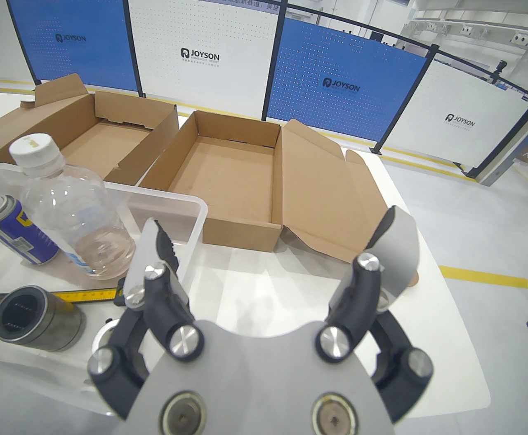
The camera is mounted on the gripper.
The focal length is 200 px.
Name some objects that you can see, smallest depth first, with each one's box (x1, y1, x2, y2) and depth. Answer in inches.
- clear plastic bottle: [9, 133, 135, 280], 6.4 in
- white ring: [91, 319, 120, 354], 7.5 in
- yellow tape measure: [52, 288, 116, 303], 8.9 in
- open cardboard box: [140, 111, 387, 262], 17.0 in
- open cardboard box: [0, 74, 179, 185], 17.8 in
- white partition panel: [129, 0, 277, 118], 77.7 in
- blue partition panel: [268, 19, 425, 141], 79.1 in
- white partition panel: [386, 61, 528, 167], 81.2 in

